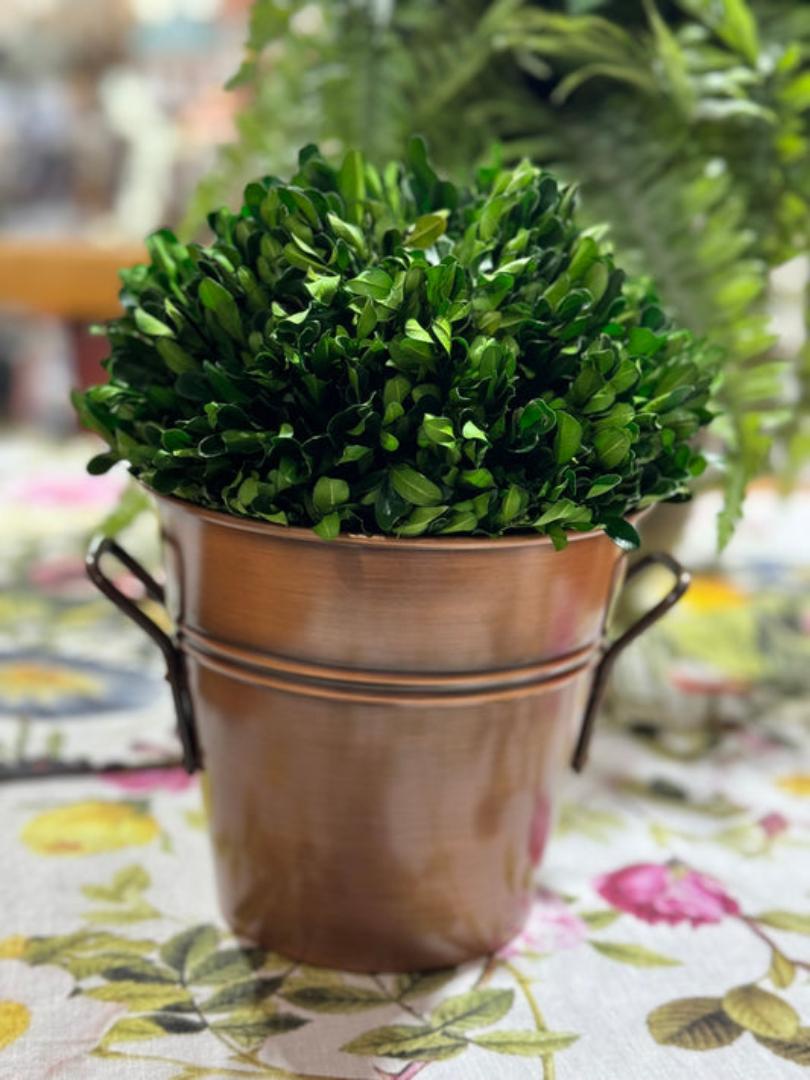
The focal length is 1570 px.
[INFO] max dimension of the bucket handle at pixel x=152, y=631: 8.1 cm.
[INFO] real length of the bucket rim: 13.7 cm.
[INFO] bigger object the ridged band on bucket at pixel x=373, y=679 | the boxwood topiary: The boxwood topiary.
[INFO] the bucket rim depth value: 44.1 cm.
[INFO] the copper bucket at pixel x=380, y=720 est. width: 15.3 cm.
